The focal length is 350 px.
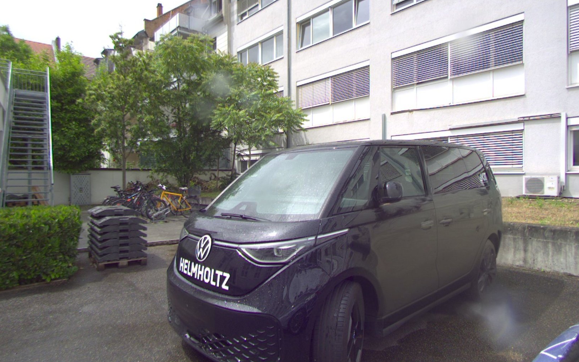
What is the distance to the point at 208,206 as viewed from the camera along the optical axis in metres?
3.80

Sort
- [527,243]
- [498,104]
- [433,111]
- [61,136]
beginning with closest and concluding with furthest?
[527,243] < [498,104] < [433,111] < [61,136]

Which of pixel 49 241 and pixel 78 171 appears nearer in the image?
pixel 49 241

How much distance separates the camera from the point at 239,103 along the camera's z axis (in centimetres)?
1439

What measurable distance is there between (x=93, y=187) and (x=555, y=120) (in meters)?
18.3

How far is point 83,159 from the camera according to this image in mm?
16621

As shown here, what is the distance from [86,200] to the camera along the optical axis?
16.1 metres

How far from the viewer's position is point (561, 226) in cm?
560

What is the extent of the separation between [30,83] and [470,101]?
58.9 ft

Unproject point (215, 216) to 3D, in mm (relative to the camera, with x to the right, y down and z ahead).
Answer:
(-714, 324, 3356)

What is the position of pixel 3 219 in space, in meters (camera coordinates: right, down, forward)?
(-4.08, 0.53, 4.81)

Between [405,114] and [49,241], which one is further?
[405,114]

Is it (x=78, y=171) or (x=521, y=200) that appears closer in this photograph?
(x=521, y=200)

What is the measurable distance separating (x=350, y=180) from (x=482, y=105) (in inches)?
412

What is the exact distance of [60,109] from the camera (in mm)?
16718

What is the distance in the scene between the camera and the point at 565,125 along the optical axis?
32.7 ft

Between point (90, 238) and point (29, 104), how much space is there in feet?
30.9

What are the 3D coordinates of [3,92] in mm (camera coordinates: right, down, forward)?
(-9269, -2745, 10871)

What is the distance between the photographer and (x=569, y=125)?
9920 millimetres

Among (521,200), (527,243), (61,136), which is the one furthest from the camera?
(61,136)

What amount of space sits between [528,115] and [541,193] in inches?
85.1

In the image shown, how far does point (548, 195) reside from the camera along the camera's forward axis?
32.3ft

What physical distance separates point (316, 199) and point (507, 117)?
8832 mm
